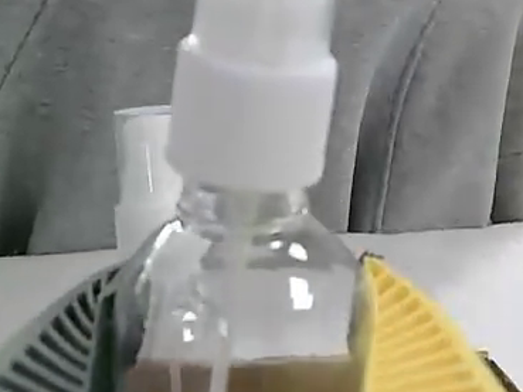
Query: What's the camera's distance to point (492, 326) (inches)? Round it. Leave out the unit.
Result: 15
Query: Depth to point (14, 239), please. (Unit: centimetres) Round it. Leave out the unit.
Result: 38
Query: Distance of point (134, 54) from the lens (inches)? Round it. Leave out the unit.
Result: 13
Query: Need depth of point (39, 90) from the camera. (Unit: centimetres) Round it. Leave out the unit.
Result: 33
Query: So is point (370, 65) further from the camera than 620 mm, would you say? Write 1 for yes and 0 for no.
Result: 0
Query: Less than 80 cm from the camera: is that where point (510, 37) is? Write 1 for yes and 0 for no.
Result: 1
